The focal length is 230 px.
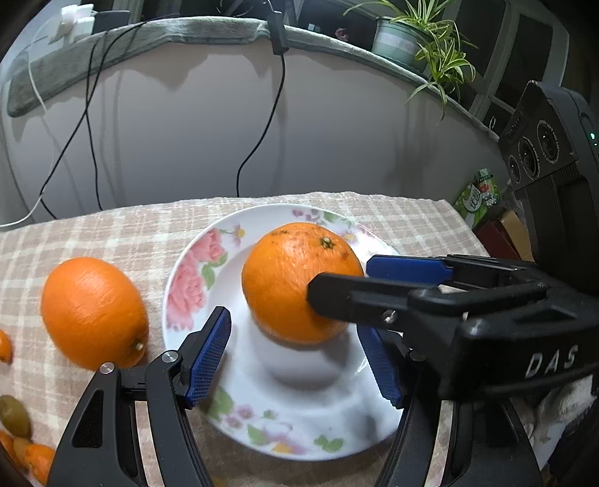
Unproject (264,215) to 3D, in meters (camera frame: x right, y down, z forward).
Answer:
(-0.027, -0.021, 0.179)

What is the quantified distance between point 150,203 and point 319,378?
389 millimetres

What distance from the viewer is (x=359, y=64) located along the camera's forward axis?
281mm

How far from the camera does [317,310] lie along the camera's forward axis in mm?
96

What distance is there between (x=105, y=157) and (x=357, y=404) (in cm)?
43.6

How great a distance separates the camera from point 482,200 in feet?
1.88

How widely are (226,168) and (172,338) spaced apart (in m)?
0.32

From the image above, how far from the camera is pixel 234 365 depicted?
4.55 inches

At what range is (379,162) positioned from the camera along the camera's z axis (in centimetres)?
46.2

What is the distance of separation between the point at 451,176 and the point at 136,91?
772mm

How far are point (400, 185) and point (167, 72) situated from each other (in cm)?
54.9

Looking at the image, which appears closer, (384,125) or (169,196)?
(169,196)

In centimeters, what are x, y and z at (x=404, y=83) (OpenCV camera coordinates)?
(19.3, -29.4, 32.0)

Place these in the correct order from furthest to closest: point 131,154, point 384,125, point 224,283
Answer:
point 384,125, point 131,154, point 224,283

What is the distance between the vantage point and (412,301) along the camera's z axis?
0.07 m

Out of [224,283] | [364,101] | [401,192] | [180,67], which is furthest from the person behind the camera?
[401,192]

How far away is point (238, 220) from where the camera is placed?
167 millimetres

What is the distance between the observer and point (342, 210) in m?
0.26

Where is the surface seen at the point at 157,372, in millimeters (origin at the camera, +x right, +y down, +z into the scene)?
(-48, 44, 60)

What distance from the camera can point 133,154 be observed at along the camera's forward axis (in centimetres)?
27.6

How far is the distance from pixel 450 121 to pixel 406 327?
573mm

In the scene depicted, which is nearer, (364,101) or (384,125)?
(364,101)

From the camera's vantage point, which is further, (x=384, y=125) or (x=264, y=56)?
(x=384, y=125)
